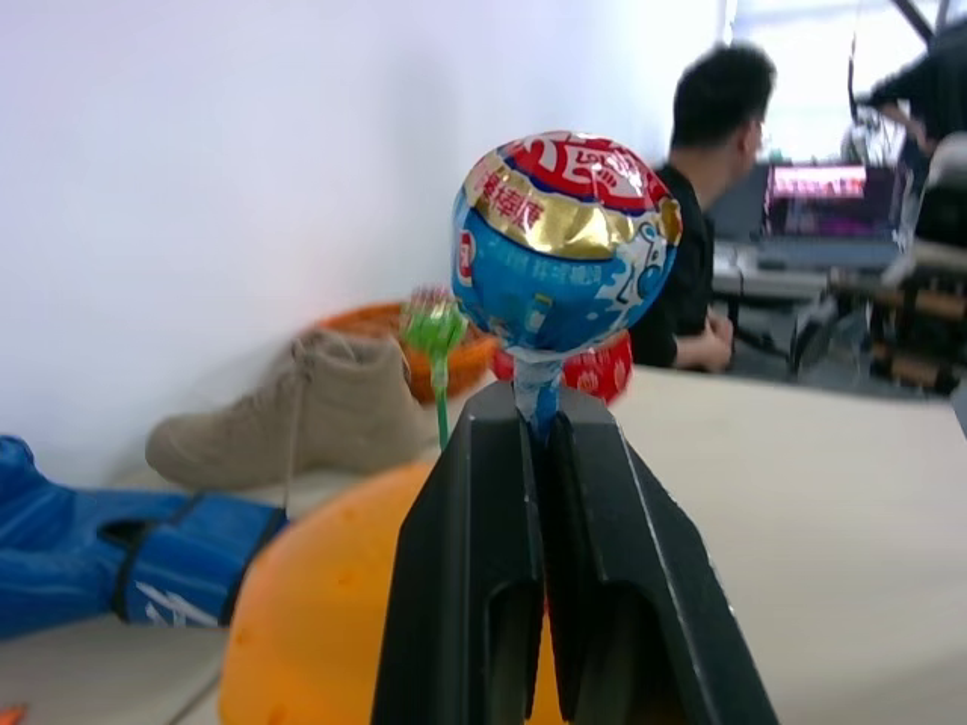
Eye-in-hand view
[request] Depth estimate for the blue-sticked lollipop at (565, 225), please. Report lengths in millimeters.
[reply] 75
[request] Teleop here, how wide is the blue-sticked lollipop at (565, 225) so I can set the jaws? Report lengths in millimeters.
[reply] 29
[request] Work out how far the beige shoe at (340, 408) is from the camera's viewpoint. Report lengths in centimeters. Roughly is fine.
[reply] 56
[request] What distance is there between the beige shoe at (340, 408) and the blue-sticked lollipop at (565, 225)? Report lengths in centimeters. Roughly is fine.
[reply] 51
